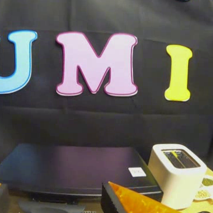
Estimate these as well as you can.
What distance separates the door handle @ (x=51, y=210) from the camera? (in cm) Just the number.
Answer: 25.3
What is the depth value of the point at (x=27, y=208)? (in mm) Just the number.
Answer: 251
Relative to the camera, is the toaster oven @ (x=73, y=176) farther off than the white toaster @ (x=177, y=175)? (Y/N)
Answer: N
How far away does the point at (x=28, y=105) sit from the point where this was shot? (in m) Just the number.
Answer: 0.756
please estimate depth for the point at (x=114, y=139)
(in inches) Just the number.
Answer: 34.0
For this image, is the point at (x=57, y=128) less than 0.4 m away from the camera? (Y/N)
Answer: N
